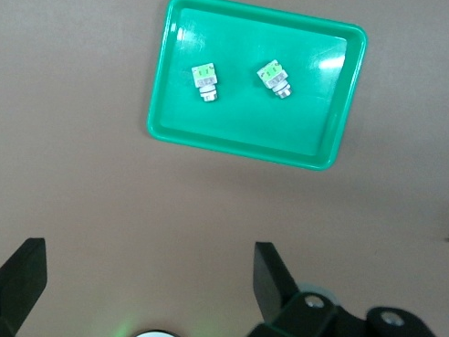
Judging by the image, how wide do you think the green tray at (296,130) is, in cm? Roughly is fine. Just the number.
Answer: 34
